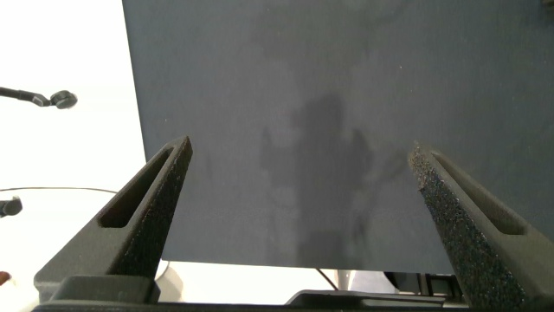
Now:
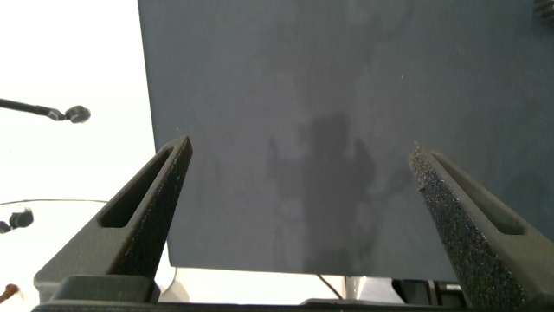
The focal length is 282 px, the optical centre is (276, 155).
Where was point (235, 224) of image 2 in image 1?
[228, 218]
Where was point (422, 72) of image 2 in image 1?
[422, 62]
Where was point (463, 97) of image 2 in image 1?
[463, 88]
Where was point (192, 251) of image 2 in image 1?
[184, 245]
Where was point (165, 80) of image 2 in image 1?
[152, 68]
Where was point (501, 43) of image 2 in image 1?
[505, 32]
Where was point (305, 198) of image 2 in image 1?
[299, 192]
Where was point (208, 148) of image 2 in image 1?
[198, 140]
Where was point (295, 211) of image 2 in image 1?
[289, 204]
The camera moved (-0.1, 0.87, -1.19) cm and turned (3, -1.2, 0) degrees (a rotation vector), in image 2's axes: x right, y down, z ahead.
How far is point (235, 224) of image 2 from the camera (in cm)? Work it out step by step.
Match in image 1: (228, 218)
Lens distortion: small
Corrected for the turn = (228, 218) rotated by (-3, 1.2, 0) degrees = (233, 233)
Shift in y = 233 − 224 = 9 px, too small to triangulate
Estimated depth ≈ 38.7 cm
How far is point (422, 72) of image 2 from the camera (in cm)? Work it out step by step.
Match in image 1: (422, 62)
Lens distortion: small
Corrected for the turn = (422, 62) rotated by (-3, 1.2, 0) degrees = (427, 77)
Shift in x = 427 − 422 = 5 px, too small to triangulate
Estimated depth ≈ 31.9 cm
